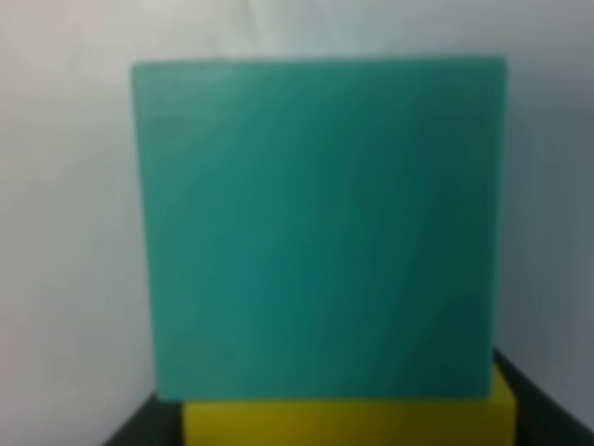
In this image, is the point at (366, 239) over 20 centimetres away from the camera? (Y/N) N
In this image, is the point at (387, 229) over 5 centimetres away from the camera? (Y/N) Y
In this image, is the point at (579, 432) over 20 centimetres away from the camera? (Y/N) N
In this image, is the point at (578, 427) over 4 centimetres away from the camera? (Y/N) Y
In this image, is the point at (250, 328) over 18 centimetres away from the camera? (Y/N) N
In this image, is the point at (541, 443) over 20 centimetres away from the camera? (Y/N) N
